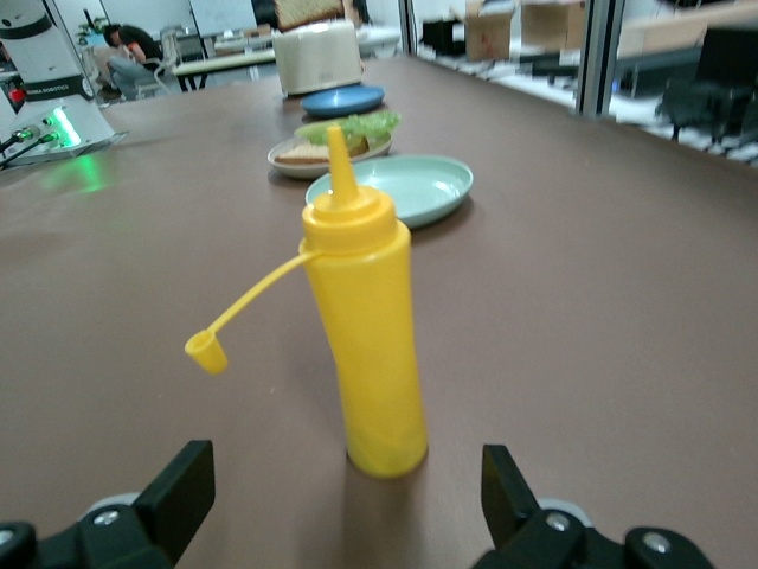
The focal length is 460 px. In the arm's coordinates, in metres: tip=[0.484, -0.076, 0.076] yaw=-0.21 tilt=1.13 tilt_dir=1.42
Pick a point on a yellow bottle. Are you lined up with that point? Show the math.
Yellow bottle: at (359, 267)
Spot straight below the gripper: below the image
Gap right in the image ~ 0.009 m
Gap up in the image ~ 0.044 m
Image right, in the arm's axes = (cos(yaw), sin(yaw)) = (cos(-0.21), sin(-0.21)) = (0.978, -0.208)
Image up, in the arm's axes = (-sin(yaw), cos(yaw)) = (0.208, 0.978)
Move = gap right * image right + gap up * image up = 0.009 * (0.978, -0.208) + 0.044 * (0.208, 0.978) = (0.018, 0.041) m
New position = tip + move = (0.484, -0.076) + (0.018, 0.041) = (0.502, -0.035) m
Distance to move = sqrt(0.018**2 + 0.041**2) = 0.045 m
Lined up (within 0.02 m)? 0.045 >= 0.02, so no
